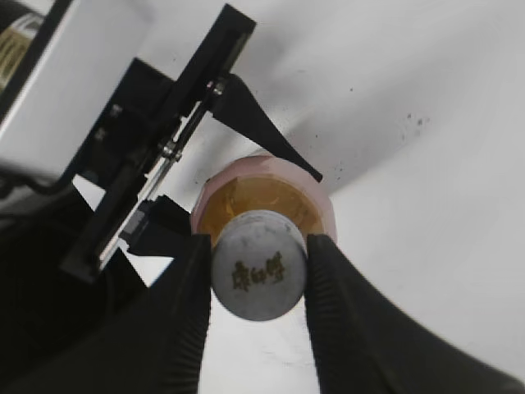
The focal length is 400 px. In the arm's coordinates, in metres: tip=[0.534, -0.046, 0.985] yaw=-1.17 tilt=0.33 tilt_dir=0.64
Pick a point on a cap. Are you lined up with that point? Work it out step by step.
Cap: at (257, 272)
Spot straight below the gripper: (260, 266)
Offset right in the image: about 0.000 m
Offset up in the image: about 0.002 m
Image right, in the arm's axes = (cos(yaw), sin(yaw)) = (cos(-1.17), sin(-1.17)) = (0.390, -0.921)
Image up, in the arm's axes = (-sin(yaw), cos(yaw)) = (0.921, 0.390)
Move = offset right * image right + offset up * image up = 0.000 * (0.390, -0.921) + 0.002 * (0.921, 0.390) = (0.002, 0.001) m
New position = tip + move = (0.534, -0.046) + (0.002, 0.001) = (0.536, -0.045) m
Length of the move = sqrt(0.002^2 + 0.001^2) = 0.002 m
Lined up (within 0.02 m)? 0.002 < 0.02, so yes
